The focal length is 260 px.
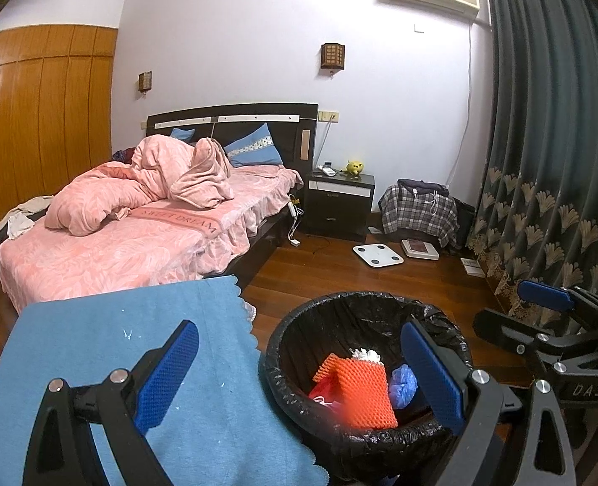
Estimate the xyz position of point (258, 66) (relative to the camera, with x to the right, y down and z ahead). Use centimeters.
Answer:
(-36.6, -160.5, 193.0)

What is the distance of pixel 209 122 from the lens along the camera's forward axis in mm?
2201

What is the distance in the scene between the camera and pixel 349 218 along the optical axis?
1.89m

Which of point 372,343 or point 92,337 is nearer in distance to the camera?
point 92,337

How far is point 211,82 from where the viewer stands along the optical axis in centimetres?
208.2

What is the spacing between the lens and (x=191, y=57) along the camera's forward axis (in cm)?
201.1

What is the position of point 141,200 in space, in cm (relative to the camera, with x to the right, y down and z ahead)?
(-79.4, -22.4, 112.0)

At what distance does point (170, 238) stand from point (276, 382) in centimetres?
71.7

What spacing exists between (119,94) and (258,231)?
9.949ft

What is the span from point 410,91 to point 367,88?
363mm

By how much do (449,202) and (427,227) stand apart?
0.27m

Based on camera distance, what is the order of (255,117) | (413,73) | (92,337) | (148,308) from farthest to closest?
1. (255,117)
2. (413,73)
3. (148,308)
4. (92,337)

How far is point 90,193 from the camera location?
81.0cm

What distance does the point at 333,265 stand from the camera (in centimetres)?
164.2

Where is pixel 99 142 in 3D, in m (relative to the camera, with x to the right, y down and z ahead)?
(-2.639, -1.368, 2.472)

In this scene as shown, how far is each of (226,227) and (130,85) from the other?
2904mm

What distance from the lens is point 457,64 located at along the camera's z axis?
1484 mm

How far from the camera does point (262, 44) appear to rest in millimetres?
1834

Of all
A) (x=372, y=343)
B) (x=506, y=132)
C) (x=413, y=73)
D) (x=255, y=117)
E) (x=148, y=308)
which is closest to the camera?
(x=148, y=308)

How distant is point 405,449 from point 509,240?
5.255ft

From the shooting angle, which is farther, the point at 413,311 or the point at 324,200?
the point at 324,200

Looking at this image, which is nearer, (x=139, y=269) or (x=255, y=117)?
(x=139, y=269)

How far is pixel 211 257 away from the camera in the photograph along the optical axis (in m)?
0.98
